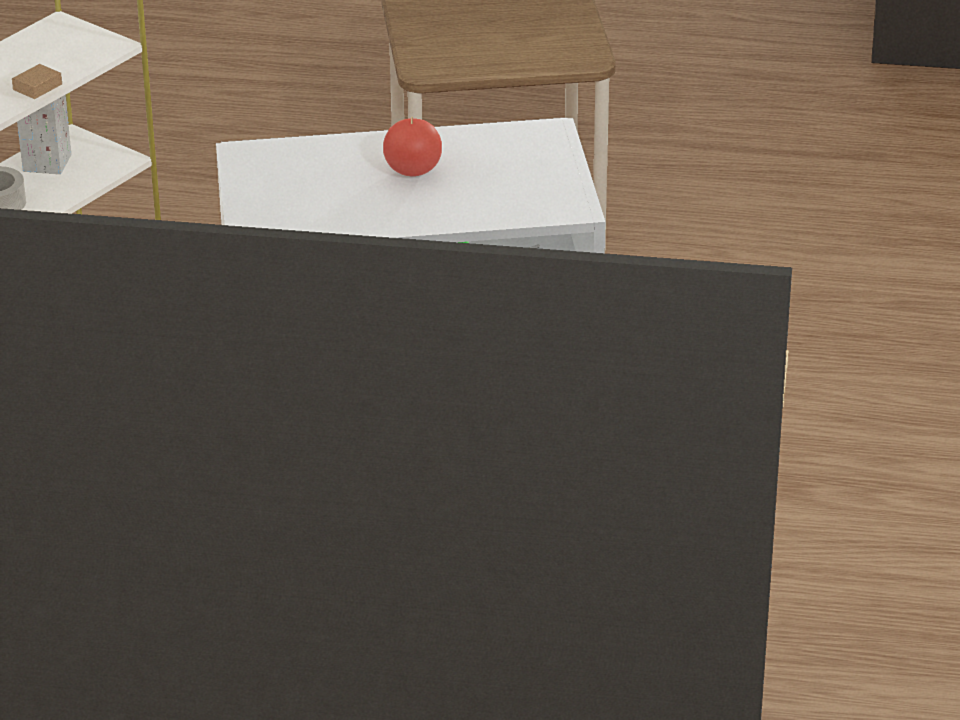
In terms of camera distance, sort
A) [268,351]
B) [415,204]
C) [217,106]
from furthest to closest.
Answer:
1. [217,106]
2. [415,204]
3. [268,351]

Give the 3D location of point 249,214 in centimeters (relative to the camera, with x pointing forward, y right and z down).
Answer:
(387.2, -31.5, -19.9)

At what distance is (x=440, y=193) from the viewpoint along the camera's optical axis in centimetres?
391.4

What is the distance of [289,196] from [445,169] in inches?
8.90

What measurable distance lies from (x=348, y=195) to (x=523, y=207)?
0.800 feet

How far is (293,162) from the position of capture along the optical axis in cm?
398.4

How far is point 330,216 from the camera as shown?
12.685 feet

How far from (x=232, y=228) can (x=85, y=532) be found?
1.805 ft

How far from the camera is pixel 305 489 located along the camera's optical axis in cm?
374.8

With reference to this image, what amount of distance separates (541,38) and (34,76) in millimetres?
1189

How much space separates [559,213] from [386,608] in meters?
0.588

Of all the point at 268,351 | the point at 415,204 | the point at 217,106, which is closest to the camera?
the point at 268,351

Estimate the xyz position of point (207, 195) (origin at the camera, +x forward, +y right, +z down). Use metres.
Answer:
(6.149, -0.592, -0.358)

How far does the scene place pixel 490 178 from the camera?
3.946 metres

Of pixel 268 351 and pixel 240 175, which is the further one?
pixel 240 175

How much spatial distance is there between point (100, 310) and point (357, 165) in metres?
0.513

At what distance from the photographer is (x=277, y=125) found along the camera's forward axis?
6.395 metres

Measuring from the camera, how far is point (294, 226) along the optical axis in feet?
12.617

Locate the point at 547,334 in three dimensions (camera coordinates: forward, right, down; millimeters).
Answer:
(3549, 85, -32)

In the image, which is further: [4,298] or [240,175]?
[240,175]

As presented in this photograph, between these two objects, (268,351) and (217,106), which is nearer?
(268,351)

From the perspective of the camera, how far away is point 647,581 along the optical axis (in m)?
3.752

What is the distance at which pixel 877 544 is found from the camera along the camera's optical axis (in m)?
5.143
